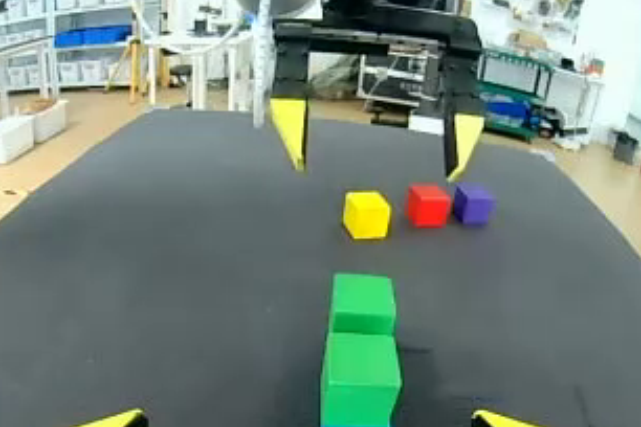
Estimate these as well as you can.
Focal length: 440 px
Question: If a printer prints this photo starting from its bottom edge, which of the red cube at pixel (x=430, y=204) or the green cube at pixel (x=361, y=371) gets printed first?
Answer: the green cube

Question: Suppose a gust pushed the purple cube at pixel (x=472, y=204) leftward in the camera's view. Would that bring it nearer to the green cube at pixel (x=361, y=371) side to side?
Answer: yes

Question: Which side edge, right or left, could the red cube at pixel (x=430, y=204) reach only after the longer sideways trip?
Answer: left

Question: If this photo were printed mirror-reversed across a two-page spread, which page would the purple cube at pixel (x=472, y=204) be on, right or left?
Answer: left

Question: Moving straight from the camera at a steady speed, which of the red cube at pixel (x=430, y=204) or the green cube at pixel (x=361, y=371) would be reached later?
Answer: the red cube

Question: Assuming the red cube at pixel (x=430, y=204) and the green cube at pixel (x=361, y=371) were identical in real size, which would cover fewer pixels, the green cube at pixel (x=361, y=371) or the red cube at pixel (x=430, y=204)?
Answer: the red cube

